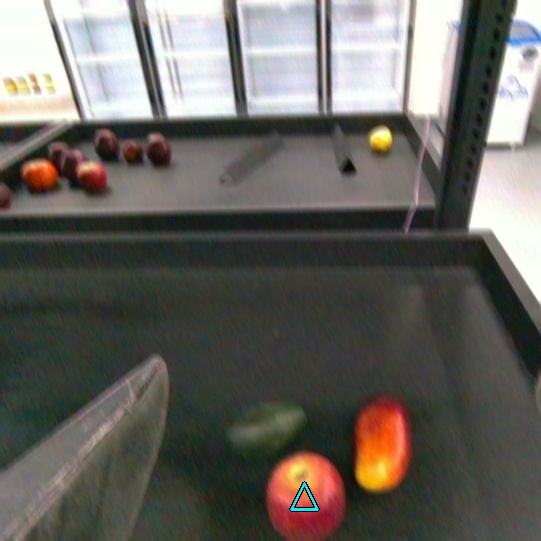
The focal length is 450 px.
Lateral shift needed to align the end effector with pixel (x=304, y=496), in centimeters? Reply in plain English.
To line the gripper up with pixel (x=304, y=496), it needs to move 1.8 cm left.

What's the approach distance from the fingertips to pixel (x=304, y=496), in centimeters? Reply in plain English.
Depth-wise, along the approach, pixel (x=304, y=496) lies in front of the fingers by 19.2 cm.

